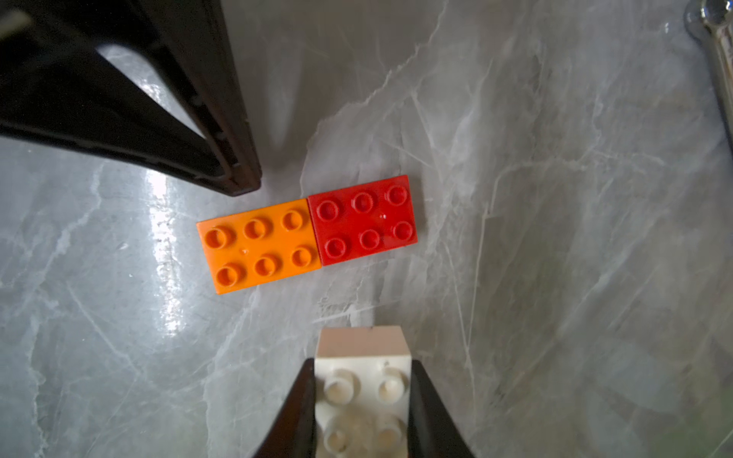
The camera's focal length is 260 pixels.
Operator: What is the depth value of the white brick located at <363, 381> (centimeters)? Roughly is fine. Say it as you would aloud.
Robot: eight centimetres
Operator: How far away does point <125, 108> sit from the point where this was shot (centimeters)? Roughly is fine. Say it as you would aloud.
Robot: eight centimetres
Operator: At what distance from the camera does point <401, 256> appear (centimeters)? Roughly is fine. Say it as you would aloud.
Robot: fifteen centimetres
